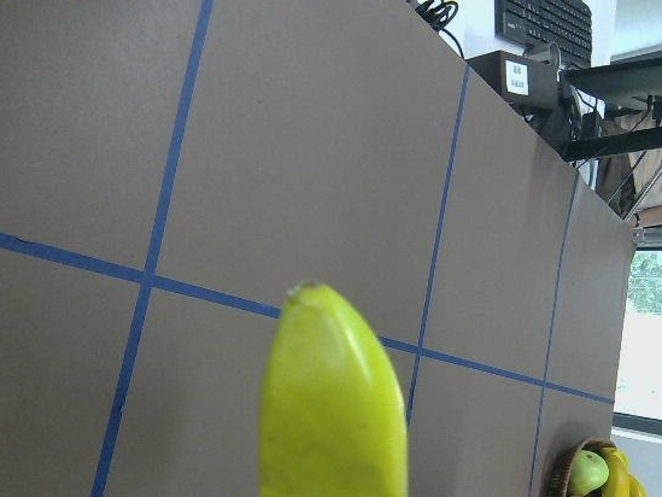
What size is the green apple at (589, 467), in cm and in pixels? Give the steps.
True size ≈ 7.2 cm
Opposite edges: (589, 451), (589, 492)
Apparent size = 492 − 451 = 41 px
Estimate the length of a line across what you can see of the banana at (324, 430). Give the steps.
True size ≈ 3.4 cm
Opposite edges: (261, 430), (405, 430)
Apparent size = 405 − 261 = 144 px
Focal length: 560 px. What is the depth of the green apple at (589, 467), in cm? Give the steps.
Distance from the camera = focal length × true size / apparent size = 560 × 7.2 / 41 = 98.3 cm
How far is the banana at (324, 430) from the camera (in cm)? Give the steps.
Distance from the camera = focal length × true size / apparent size = 560 × 3.4 / 144 = 13.2 cm
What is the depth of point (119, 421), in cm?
43.8
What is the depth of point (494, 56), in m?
0.915
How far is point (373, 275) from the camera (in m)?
0.645
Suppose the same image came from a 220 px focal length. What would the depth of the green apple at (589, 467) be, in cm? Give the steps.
Distance from the camera = focal length × true size / apparent size = 220 × 7.2 / 41 = 38.6 cm
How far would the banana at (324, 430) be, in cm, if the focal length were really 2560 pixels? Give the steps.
Distance from the camera = focal length × true size / apparent size = 2560 × 3.4 / 144 = 60.4 cm
